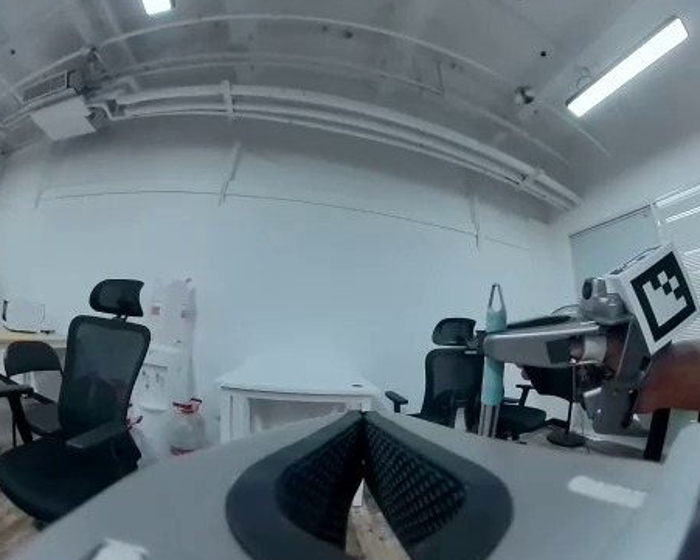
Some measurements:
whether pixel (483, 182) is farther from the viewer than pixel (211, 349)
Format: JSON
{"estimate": true}

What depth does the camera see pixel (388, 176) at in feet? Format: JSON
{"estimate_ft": 7.0}

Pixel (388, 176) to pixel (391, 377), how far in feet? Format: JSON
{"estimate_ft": 5.9}

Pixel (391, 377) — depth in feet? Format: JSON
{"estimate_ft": 5.7}

